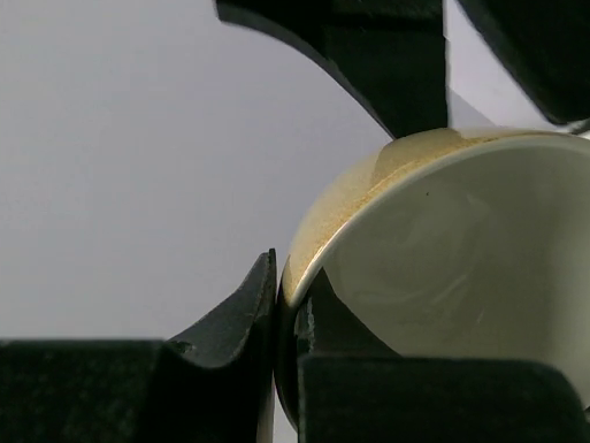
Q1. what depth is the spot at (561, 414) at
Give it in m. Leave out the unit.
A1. 0.031

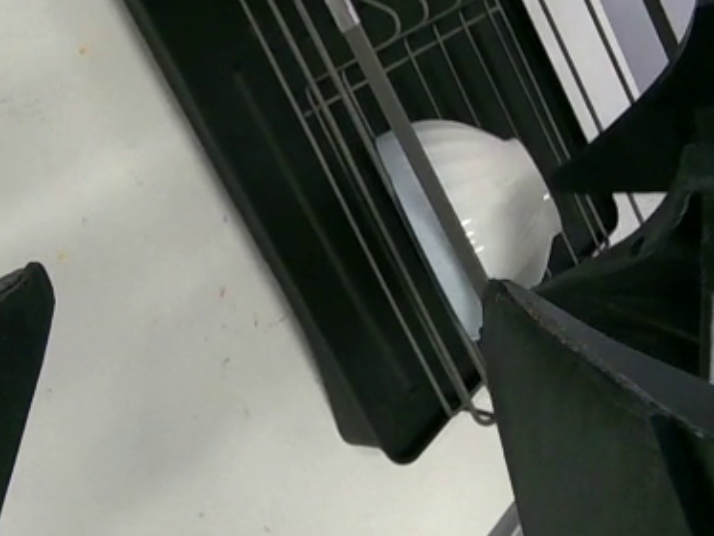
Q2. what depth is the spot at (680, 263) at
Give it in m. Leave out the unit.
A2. 0.271

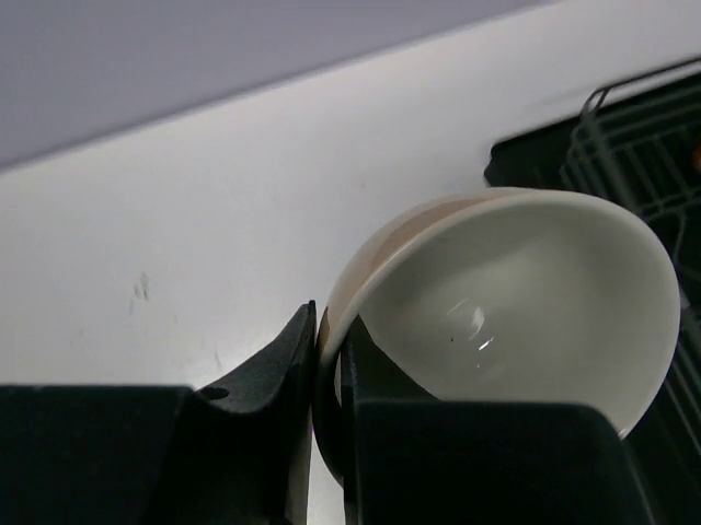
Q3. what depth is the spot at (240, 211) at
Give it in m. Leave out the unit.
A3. 0.439

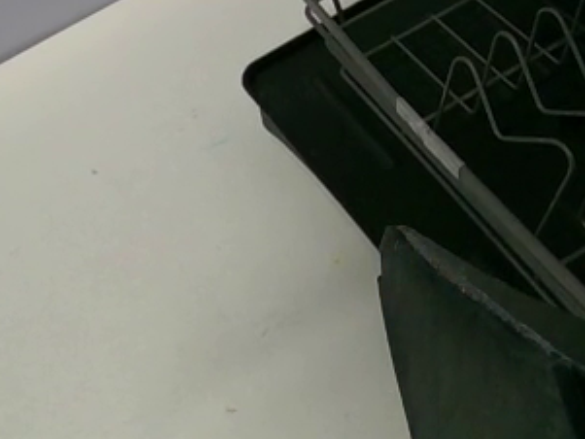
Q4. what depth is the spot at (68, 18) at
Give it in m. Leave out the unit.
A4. 0.589

